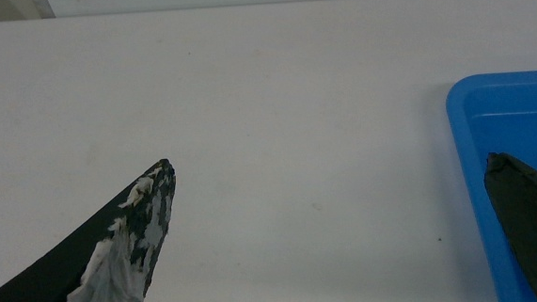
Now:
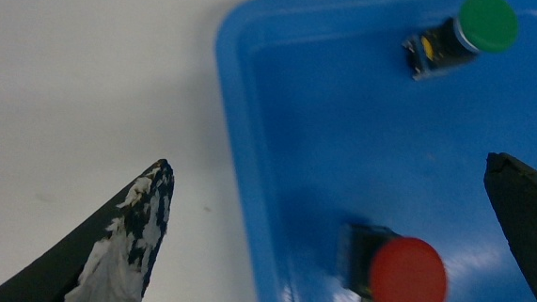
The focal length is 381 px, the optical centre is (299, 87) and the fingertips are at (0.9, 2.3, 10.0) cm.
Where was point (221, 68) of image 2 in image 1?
[453, 126]
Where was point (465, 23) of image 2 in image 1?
out of view
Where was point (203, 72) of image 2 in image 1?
[434, 135]
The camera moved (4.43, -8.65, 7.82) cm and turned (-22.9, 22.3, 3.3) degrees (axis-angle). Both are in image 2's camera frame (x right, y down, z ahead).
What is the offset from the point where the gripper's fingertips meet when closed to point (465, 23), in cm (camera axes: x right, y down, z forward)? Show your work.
Same point in image 1: out of view, so can't triangulate
Depth ≈ 21.9 cm
Right of the camera = (x − centre x) × depth ÷ focal length = (465 − 299) × 21.9 ÷ 381 = 9.5 cm
Down from the camera = (y − centre y) × depth ÷ focal length = (23 − 87) × 21.9 ÷ 381 = -3.7 cm
From the fingertips = (right, down, depth) − fingertips = (9.5, -3.7, 21.9) − (0.9, 2.3, 10.0) = (8.6, -6.0, 11.9) cm
Between the fingers? no
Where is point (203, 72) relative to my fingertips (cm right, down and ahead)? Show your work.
Same point in image 1: (434, 135)
Lens distortion: small
Corrected for the turn = (434, 135) rotated by (22.9, -22.3, -3.3) degrees = (278, -24)
Shift in y = -24 − 72 = -96 px
Pixels from centre = -24 − 87 = -111 px
Depth = (focal length × move down − pixels from centre × move ahead) ÷ shift = (381 × (-8.65) − (-111) × 7.82) ÷ (-96) = (-3295.65 − (-868.02)) ÷ (-96) = -2427.63 ÷ (-96) = 25.3 cm
Right of the camera = (x − centre x) × depth ÷ focal length = (203 − 299) × 25.3 ÷ 381 = -6.4 cm
Down from the camera = (y − centre y) × depth ÷ focal length = (72 − 87) × 25.3 ÷ 381 = -1.0 cm
From the fingertips = (right, down, depth) − fingertips = (-6.4, -1.0, 25.3) − (0.9, 2.3, 10.0) = (-7.3, -3.3, 15.3) cm
Between the fingers? no
